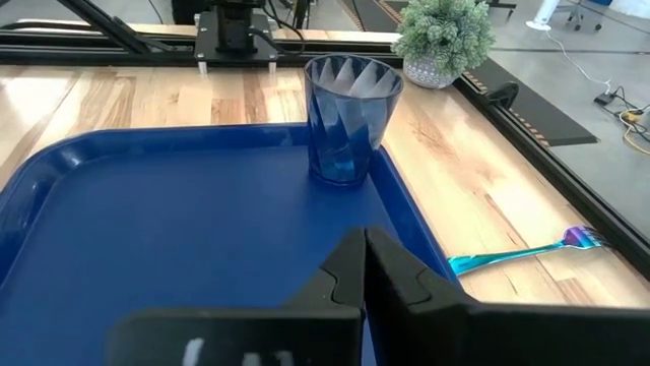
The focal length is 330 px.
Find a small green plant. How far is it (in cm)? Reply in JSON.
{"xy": [445, 26], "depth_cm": 45.8}
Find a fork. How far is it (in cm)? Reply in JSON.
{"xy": [583, 239], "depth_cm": 31.1}
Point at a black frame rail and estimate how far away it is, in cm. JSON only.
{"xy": [116, 47], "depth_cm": 49.9}
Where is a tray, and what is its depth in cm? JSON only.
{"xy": [160, 218], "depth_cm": 29.5}
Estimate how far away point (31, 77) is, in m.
0.445
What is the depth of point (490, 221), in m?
0.340
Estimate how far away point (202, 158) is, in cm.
36.0
